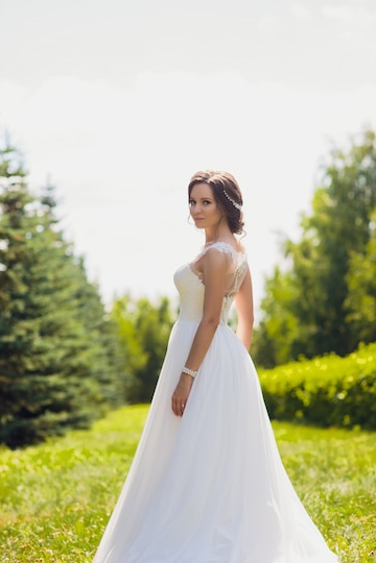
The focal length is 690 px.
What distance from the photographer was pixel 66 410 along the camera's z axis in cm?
1861

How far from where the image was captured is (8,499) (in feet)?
25.9

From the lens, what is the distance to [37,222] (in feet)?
42.8

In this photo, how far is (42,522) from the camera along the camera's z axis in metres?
6.66

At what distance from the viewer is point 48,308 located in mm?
15556

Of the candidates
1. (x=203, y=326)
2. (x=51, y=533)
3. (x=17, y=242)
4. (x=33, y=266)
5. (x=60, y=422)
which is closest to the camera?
(x=203, y=326)

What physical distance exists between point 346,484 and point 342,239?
27.7m

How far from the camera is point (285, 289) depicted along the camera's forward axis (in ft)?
134

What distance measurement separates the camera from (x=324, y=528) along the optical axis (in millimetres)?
5730

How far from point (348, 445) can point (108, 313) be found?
79.9ft

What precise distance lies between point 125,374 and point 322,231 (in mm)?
13192

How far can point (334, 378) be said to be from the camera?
47.0ft

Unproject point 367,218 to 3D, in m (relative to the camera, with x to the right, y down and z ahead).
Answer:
(8.92, -3.14, 34.70)

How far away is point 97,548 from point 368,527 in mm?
2165

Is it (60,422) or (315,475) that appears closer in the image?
(315,475)

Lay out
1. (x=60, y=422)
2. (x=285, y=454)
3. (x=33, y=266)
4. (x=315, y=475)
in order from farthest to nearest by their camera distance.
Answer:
(x=60, y=422), (x=33, y=266), (x=285, y=454), (x=315, y=475)

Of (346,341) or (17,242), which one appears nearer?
(17,242)

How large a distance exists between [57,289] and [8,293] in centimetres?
366

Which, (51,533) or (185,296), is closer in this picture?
(185,296)

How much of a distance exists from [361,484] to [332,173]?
28783mm

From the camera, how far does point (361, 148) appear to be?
34571 millimetres

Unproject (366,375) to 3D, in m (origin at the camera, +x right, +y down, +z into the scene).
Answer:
(3.32, 1.76, 12.96)

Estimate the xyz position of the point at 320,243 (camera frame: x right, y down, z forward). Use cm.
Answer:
(666, -192, 3511)
